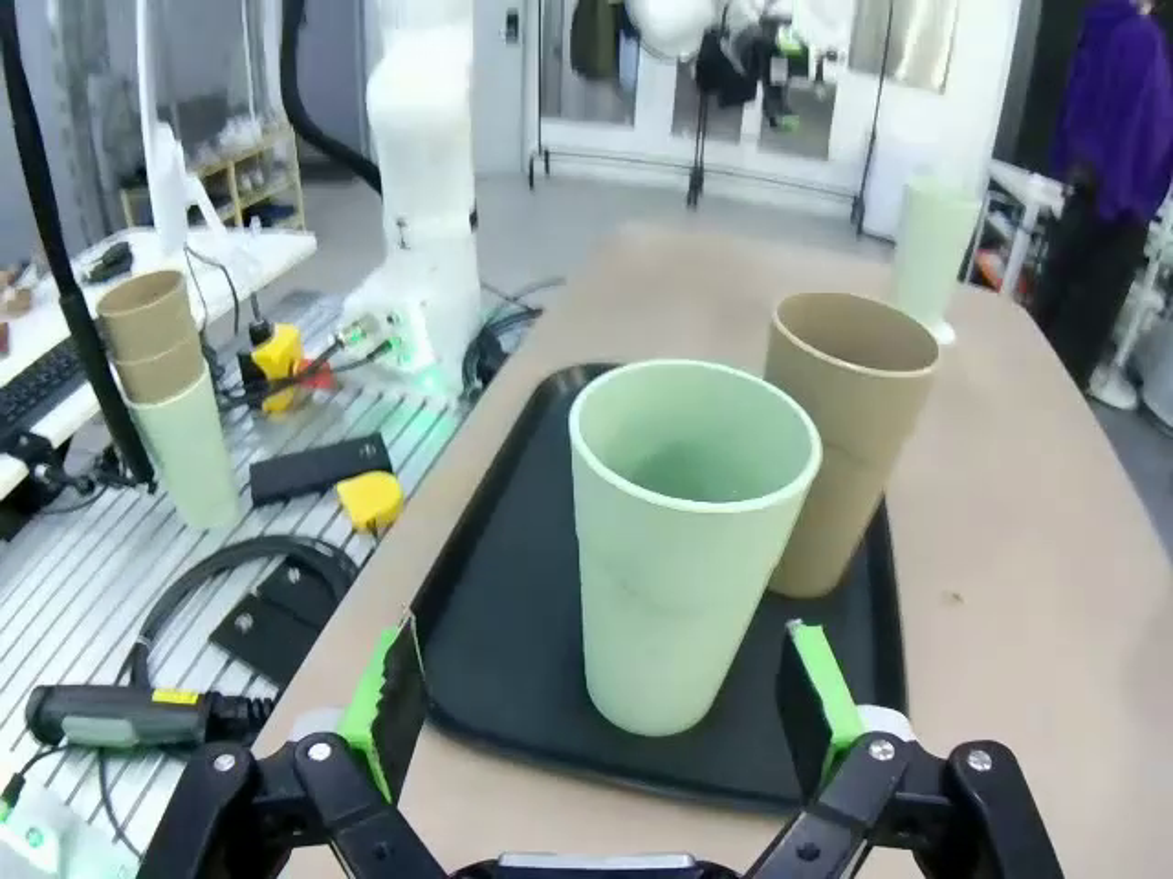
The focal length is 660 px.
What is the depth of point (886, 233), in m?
3.745
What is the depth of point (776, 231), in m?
3.393
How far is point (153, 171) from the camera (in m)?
0.647
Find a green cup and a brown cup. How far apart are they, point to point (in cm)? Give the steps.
Green cup: at (688, 531), depth ≈ 19.9 cm
Brown cup: at (847, 431), depth ≈ 28.7 cm
Offset across the image ≈ 9.3 cm
Depth offset = 28.7 − 19.9 = 8.8 cm
Straight-line distance = √(offset across the image² + depth offset²) = √(9.3² + 8.8²) = 12.8 cm
